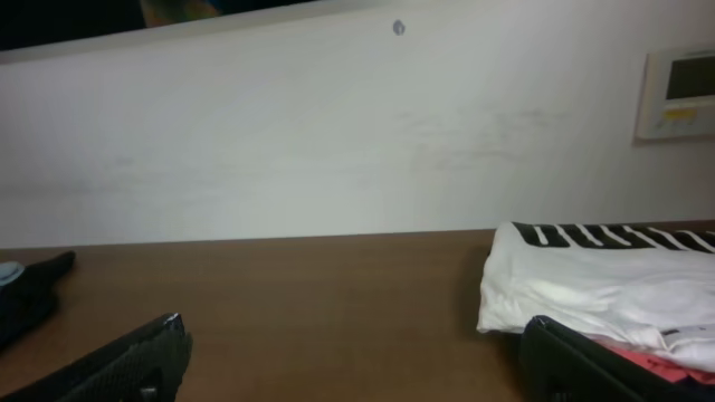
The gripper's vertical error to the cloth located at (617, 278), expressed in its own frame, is 14.4 cm down.
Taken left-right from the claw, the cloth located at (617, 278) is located 25.5 cm right.
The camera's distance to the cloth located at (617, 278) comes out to 35.0 cm.
